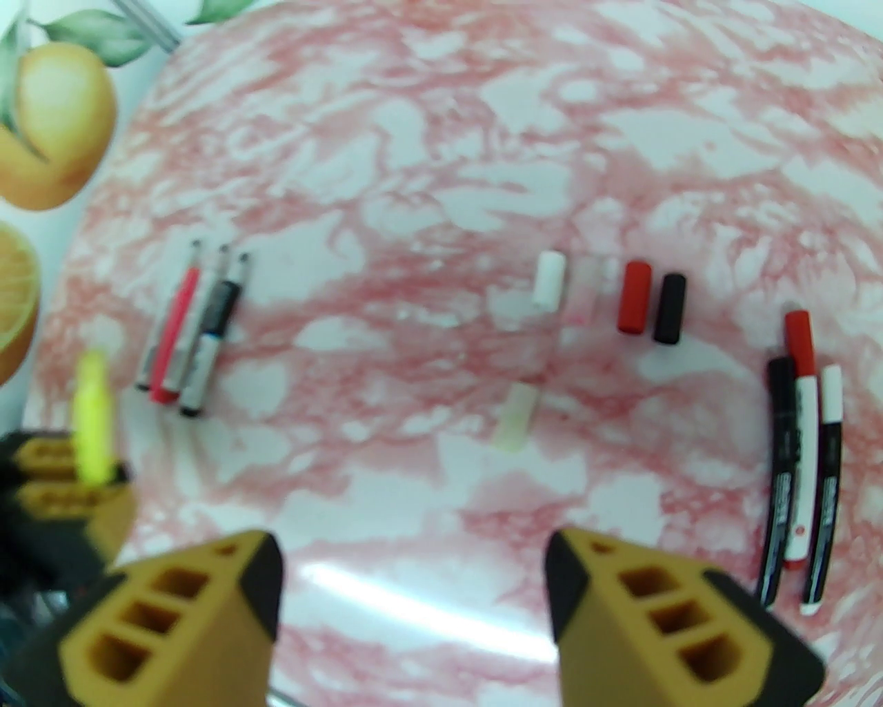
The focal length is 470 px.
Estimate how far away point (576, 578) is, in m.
0.074
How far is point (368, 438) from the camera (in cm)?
26.7
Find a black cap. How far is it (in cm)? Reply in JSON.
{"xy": [669, 308], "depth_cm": 21.4}
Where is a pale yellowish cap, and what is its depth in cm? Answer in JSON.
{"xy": [517, 418], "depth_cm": 24.0}
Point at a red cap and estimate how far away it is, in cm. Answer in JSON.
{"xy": [634, 297], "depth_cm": 22.2}
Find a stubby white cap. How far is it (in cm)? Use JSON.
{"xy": [549, 279], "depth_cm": 24.2}
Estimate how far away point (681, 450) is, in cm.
20.4
